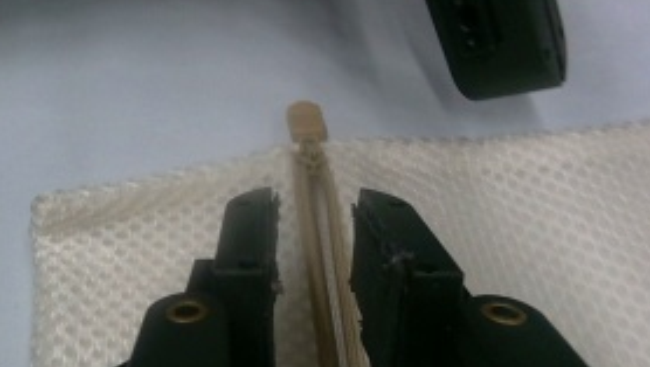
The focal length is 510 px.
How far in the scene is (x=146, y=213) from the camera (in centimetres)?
13.2

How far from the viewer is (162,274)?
0.125m

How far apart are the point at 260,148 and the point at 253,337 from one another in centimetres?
8.7

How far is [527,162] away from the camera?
6.16 inches

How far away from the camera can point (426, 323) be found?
68mm

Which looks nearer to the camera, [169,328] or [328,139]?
[169,328]

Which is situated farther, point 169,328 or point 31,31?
point 31,31

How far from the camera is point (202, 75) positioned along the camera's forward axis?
16.2cm

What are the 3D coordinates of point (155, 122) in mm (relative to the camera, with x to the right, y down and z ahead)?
(-52, -19, 151)

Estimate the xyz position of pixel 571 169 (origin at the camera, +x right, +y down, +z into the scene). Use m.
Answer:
(0.071, -0.004, 0.157)

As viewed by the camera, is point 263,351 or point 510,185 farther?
point 510,185

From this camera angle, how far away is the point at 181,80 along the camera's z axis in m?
0.160

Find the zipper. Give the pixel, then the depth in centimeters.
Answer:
(330, 316), 11.4 centimeters

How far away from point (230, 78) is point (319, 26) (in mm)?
38

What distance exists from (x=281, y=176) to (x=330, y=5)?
0.074 m

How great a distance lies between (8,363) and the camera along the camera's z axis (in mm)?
113

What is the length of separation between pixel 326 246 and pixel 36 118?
3.81 inches

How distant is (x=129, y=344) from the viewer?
0.112 meters
